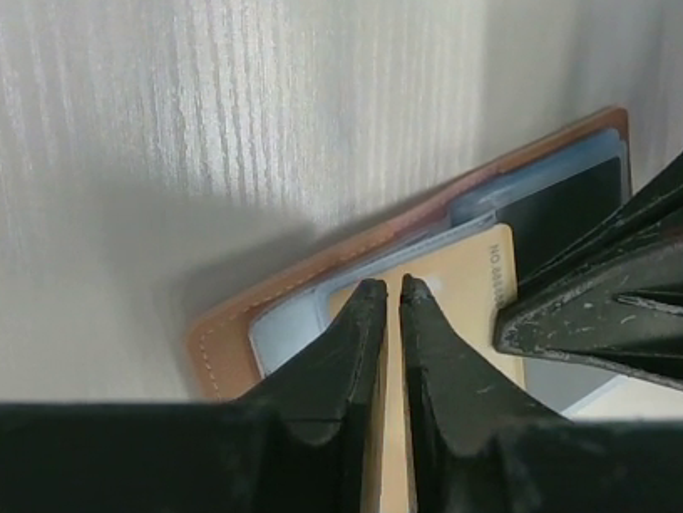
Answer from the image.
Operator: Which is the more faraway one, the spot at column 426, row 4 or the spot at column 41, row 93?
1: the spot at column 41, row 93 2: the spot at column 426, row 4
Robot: 2
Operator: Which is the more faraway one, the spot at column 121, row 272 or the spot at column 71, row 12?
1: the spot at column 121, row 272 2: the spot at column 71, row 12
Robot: 1
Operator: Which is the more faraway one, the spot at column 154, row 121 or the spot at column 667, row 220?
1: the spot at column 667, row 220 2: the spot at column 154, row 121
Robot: 1
